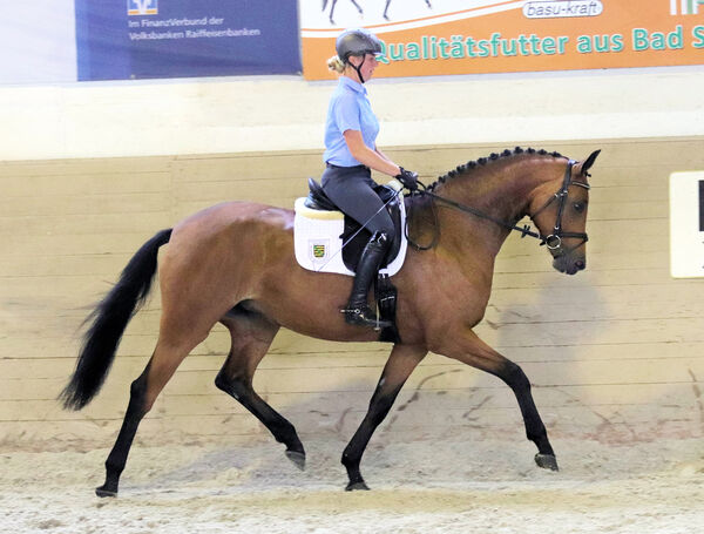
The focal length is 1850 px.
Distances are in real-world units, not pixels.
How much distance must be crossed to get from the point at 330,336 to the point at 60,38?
304 centimetres

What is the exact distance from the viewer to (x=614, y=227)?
1175cm

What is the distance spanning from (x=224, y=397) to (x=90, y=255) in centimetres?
127

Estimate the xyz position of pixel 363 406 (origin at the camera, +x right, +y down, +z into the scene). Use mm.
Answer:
(71, 892, 11852)

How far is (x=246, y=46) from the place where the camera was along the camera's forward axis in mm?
11867

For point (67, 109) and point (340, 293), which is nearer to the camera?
point (340, 293)

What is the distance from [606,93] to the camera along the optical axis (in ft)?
38.3

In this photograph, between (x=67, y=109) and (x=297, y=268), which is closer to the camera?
(x=297, y=268)

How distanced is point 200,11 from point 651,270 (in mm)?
3322

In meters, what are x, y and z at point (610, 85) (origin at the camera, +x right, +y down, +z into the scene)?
(1.63, -1.14, 11.66)

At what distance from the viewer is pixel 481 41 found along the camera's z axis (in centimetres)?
1166

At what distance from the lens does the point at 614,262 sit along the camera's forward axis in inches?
463

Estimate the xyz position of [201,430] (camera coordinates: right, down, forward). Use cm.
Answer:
(-97, 105, 1195)

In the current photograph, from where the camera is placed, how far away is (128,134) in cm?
1206

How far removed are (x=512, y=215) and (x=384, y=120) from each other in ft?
6.05

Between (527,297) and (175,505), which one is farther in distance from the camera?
(527,297)

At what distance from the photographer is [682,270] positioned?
11.7 meters

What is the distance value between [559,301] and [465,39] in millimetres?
1759

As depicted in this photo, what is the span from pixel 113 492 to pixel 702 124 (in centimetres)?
436

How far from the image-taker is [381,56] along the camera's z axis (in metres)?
11.7

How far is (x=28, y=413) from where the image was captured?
12039mm
